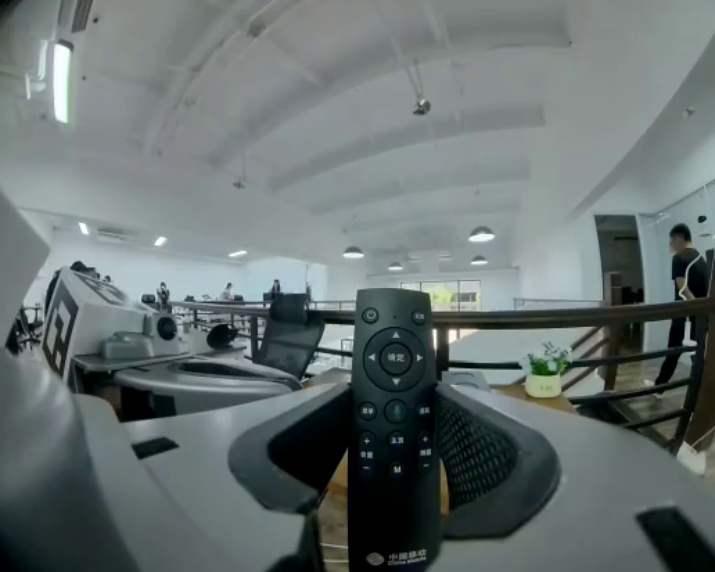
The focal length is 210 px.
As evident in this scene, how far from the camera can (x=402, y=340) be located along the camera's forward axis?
0.101m

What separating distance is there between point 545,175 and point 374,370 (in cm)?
407.1

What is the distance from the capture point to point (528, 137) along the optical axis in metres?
2.240

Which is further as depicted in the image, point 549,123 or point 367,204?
point 367,204

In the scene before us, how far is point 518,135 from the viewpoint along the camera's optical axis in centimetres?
226.4

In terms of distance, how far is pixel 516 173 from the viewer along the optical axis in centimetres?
304.5

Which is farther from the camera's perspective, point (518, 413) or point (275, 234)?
point (275, 234)

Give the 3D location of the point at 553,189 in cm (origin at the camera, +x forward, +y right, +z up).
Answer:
(212.4, 284.9, 146.9)

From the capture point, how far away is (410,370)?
0.318 feet

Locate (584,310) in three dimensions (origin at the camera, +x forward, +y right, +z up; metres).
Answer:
(0.545, 0.888, -0.106)

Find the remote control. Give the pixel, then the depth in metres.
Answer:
(395, 445), 0.088 metres

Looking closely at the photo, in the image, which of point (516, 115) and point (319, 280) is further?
point (319, 280)

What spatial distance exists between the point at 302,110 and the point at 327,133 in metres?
0.567

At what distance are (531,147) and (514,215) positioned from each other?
6.762ft

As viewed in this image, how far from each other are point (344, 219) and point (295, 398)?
5.712m

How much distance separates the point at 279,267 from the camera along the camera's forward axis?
19.023ft

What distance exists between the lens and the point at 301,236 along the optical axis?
551.4cm

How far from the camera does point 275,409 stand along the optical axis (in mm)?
71
